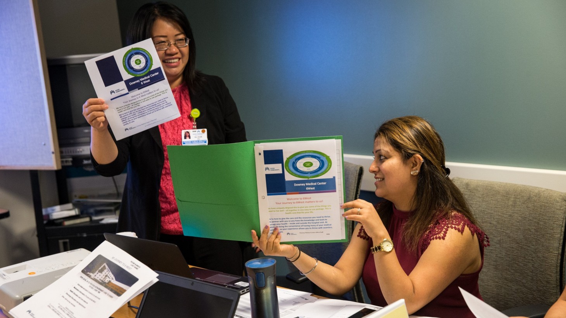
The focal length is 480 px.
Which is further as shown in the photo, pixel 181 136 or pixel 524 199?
pixel 181 136

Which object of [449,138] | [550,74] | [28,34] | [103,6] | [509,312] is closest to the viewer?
[509,312]

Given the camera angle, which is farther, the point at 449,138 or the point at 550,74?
the point at 449,138

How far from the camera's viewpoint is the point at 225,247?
2.04 m

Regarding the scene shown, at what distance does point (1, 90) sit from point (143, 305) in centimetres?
231

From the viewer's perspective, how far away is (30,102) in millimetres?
2949

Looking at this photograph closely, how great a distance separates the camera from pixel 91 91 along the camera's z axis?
3.28 metres

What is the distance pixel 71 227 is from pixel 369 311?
7.88 ft

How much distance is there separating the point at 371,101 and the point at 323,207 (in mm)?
1360

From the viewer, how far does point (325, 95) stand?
2859 mm

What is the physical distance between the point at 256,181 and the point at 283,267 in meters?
2.12

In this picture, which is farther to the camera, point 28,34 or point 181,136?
point 28,34

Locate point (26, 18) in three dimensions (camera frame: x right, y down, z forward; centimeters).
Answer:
(-151, -83, 286)

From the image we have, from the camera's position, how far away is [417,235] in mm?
1551

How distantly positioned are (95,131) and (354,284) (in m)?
1.12

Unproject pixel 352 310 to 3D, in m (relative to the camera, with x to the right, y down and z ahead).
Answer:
(0.20, 0.44, 1.41)

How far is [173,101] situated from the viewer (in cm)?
182

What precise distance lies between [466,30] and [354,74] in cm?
67

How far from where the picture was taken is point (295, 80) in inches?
120

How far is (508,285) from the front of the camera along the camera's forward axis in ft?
5.61

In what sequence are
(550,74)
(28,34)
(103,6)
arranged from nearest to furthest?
(550,74) < (28,34) < (103,6)

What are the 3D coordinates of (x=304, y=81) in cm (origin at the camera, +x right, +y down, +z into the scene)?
(13, -48, 297)

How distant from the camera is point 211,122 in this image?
6.93 ft
